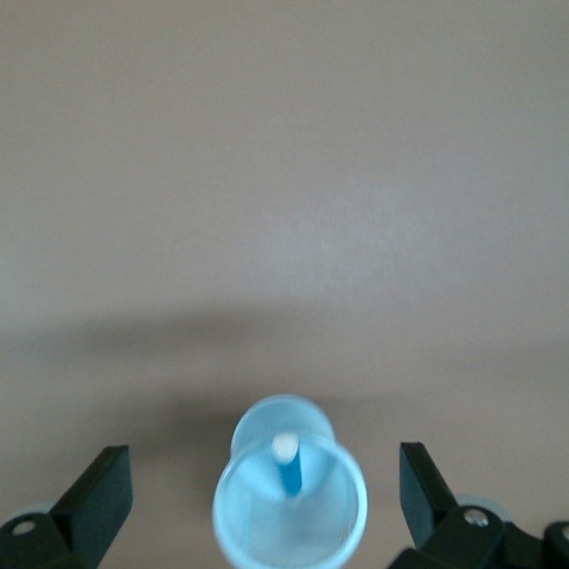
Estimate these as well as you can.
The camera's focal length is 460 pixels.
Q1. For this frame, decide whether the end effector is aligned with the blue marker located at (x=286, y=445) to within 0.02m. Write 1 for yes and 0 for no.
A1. 0

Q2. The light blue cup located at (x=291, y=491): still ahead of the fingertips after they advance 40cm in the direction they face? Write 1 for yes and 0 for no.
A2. 0

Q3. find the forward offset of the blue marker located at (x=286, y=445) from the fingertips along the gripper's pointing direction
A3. Approx. 4in

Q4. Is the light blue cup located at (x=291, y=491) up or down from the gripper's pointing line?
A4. Down

